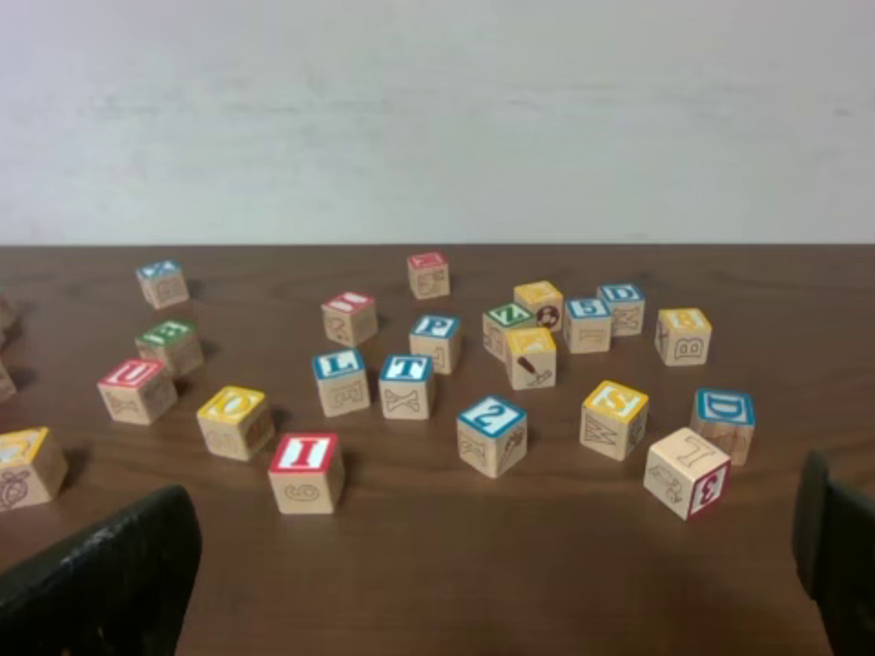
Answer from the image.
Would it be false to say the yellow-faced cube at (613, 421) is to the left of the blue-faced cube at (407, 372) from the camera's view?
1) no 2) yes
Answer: 2) yes
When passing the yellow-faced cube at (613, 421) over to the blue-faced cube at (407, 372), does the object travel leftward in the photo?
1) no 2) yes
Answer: 2) yes
